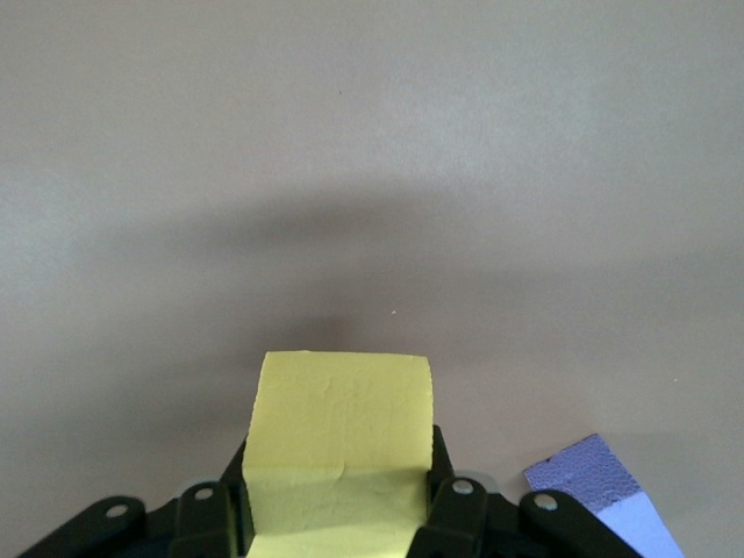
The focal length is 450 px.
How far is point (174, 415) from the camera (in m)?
0.316
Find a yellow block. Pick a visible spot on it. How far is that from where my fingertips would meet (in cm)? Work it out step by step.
Where the fingertips would meet: pixel (344, 444), depth ≈ 16.4 cm
Yellow block: pixel (337, 459), depth ≈ 12.2 cm
Ahead = object depth − fingertip depth = 12.2 − 16.4 = -4.2 cm
Right of the fingertips ≈ 0.1 cm
Down from the fingertips ≈ -1.1 cm
Straight-line distance = √(ahead² + right² + down²) = √((-4.2)² + 0.1² + (-1.1)²) = 4.3 cm
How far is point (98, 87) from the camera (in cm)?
27.0
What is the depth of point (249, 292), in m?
0.294
